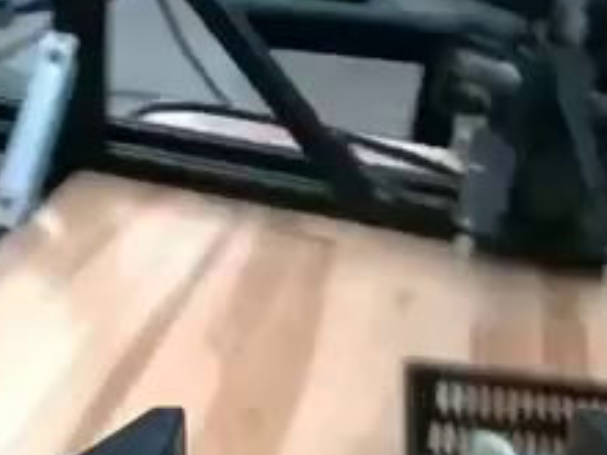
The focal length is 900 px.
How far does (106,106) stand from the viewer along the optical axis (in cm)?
72.1

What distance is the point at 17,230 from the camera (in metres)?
0.665

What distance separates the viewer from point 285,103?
0.680m

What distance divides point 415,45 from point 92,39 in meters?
0.573

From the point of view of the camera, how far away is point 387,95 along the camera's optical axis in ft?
3.970

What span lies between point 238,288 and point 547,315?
21.9 cm

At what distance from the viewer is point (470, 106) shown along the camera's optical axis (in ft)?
1.588

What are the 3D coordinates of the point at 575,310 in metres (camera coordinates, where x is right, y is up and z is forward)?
(0.196, -0.060, 0.647)

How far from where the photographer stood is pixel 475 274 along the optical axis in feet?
2.233

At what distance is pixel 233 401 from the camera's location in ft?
1.660

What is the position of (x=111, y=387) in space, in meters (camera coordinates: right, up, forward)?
(-0.109, -0.092, 0.507)

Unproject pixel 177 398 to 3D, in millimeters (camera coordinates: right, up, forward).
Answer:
(-71, -97, 503)

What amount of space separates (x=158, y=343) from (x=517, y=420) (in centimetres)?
22.2

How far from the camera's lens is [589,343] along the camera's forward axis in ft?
1.984

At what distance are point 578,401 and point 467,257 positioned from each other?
0.240 m

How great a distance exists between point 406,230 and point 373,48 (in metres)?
0.494

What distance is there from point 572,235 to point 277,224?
0.228m

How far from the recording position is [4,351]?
0.526 m
